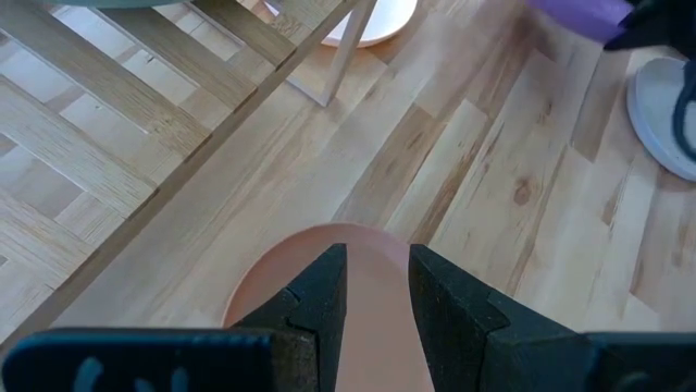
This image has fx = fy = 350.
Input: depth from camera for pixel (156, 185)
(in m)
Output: I'd say 0.120 meters.
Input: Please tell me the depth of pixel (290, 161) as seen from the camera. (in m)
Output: Pixel (290, 161) sits about 0.318 meters away.
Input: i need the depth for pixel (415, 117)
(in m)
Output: 0.370 meters or so.
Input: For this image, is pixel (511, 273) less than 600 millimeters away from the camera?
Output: Yes.
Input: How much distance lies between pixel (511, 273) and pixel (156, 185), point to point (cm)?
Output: The distance is about 32.9 centimeters.
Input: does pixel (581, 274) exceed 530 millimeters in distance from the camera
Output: No.
